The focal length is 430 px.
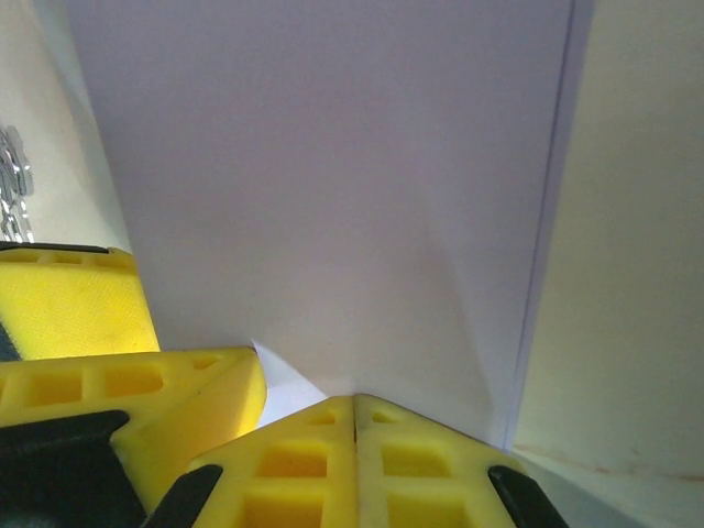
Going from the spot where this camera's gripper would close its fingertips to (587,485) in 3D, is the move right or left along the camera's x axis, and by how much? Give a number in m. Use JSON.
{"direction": "right", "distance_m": 0.032}

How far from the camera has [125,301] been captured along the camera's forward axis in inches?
5.31

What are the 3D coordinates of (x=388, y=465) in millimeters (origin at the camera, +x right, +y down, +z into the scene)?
(7, 34, 72)

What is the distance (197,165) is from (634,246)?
75mm

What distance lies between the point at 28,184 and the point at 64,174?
0.344 feet

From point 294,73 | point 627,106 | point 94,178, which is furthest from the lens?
point 94,178

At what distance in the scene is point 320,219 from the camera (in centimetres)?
7.4

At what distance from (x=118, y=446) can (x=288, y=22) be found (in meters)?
0.07

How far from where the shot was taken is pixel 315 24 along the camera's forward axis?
0.06 meters

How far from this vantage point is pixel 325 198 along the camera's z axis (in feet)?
0.23

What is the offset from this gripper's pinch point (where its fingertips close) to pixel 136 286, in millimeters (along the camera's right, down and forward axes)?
(-68, -27, 41)

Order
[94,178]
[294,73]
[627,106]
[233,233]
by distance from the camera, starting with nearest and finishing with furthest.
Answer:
[627,106] < [294,73] < [233,233] < [94,178]

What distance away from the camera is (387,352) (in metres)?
0.08

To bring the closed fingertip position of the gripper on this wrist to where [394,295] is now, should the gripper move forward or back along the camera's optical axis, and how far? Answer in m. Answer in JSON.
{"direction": "back", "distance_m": 0.023}

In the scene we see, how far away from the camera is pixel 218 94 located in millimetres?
75

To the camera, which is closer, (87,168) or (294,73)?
(294,73)

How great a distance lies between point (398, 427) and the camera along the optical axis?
2.99 inches

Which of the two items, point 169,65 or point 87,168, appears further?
point 87,168

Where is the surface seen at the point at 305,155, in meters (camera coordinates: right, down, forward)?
(-0.007, -0.018, 0.070)

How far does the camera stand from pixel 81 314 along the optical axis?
13.1 centimetres

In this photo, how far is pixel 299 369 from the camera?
0.10m

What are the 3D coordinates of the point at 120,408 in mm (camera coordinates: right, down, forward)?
(-38, 24, 71)

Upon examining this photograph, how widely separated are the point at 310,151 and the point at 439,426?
52mm

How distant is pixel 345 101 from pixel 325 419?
2.22 inches

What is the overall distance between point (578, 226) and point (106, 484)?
7.5 cm

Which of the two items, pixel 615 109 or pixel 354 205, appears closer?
pixel 615 109

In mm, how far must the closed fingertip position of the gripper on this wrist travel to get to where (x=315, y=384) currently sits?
12
